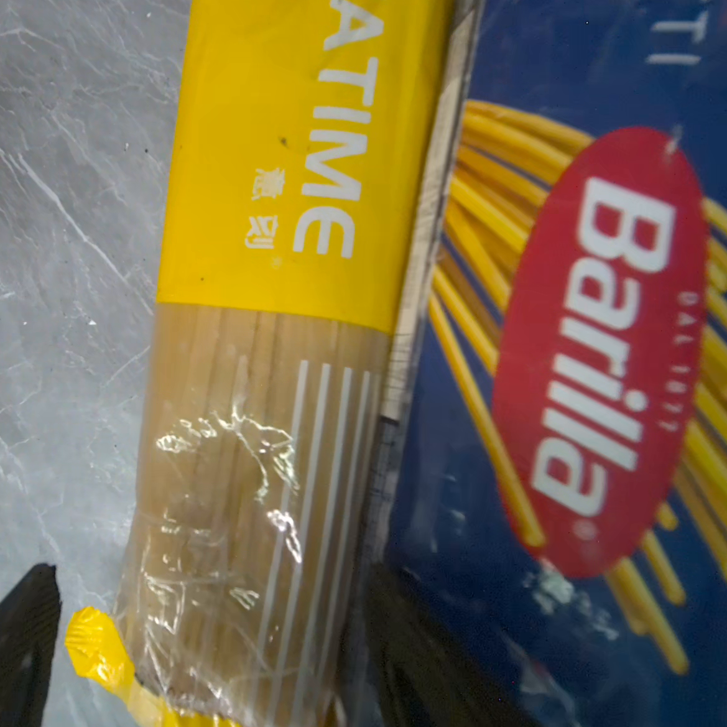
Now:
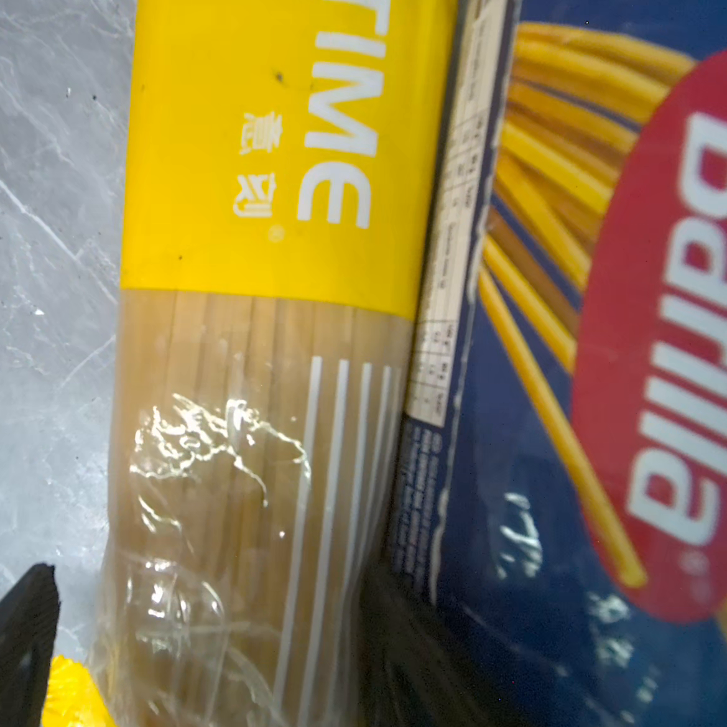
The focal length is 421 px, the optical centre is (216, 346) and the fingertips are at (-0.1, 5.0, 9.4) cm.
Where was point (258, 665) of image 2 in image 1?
[247, 615]
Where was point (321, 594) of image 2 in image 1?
[300, 557]
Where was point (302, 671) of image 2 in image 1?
[282, 623]
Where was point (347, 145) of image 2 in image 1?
[336, 193]
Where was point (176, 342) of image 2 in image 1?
[196, 347]
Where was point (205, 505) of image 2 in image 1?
[211, 477]
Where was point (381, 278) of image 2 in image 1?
[361, 299]
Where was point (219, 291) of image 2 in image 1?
[231, 306]
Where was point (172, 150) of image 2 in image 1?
[201, 195]
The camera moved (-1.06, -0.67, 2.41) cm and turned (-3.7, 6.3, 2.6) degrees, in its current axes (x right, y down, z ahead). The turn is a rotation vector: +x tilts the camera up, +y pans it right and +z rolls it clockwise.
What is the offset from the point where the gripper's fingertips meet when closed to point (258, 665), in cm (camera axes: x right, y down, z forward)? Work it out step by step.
Match in image 1: (247, 615)
Lens distortion: small
With the camera's turn undone = (247, 615) rotated by (3.7, -6.3, -2.6) degrees = (211, 577)
Disparity in y = 577 - 665 = -88 px
Pixels from centre = 577 - 346 = 231 px
Depth = (focal length * move down - pixels from centre * move ahead) / disparity = (421 * (-0.67) - 231 * 2.41) / (-88) = (-282.07 - 556.71) / (-88) = -838.78 / (-88) = 9.5 cm
Right of the camera: about 1.0 cm
Down from the camera: about 6.8 cm
From the fingertips = (right, down, depth) - fingertips = (1.0, 6.8, 9.5) - (-0.1, 5.0, 9.4) = (1.1, 1.8, 0.1) cm
Between the fingers? maybe
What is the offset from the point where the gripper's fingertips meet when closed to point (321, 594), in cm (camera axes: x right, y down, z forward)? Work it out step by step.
Match in image 1: (300, 557)
Lens distortion: small
With the camera's turn undone = (300, 557) rotated by (3.7, -6.3, -2.6) degrees = (259, 518)
Disparity in y = 518 - 594 = -76 px
Pixels from centre = 518 - 346 = 172 px
Depth = (focal length * move down - pixels from centre * move ahead) / disparity = (421 * (-0.67) - 172 * 2.41) / (-76) = (-282.07 - 414.52) / (-76) = -696.59 / (-76) = 9.2 cm
Right of the camera: about 2.3 cm
Down from the camera: about 5.1 cm
From the fingertips = (right, down, depth) - fingertips = (2.3, 5.1, 9.2) - (-0.1, 5.0, 9.4) = (2.4, 0.1, -0.2) cm
Between the fingers? maybe
